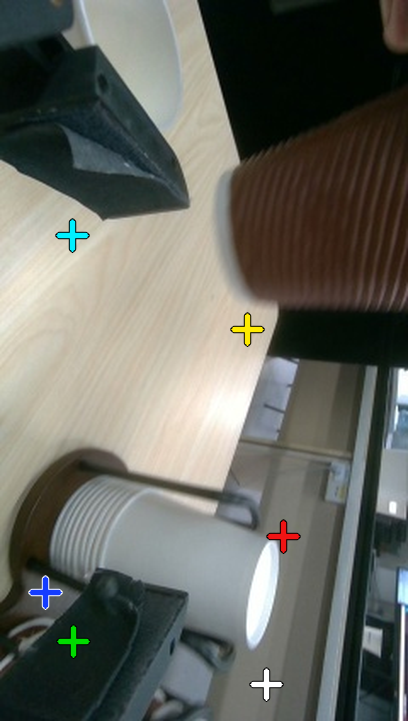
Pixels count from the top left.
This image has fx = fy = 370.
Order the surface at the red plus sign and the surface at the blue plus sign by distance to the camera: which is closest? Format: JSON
{"result": "surface at the blue plus sign"}

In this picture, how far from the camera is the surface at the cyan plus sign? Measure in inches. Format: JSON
{"result_in": 10.1}

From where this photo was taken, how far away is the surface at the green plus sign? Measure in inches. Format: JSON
{"result_in": 2.9}

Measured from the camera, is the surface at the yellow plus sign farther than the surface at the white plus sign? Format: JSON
{"result": false}

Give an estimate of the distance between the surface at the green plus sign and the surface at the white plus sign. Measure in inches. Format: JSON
{"result_in": 61.4}

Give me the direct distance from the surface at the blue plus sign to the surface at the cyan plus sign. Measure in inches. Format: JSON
{"result_in": 9.2}

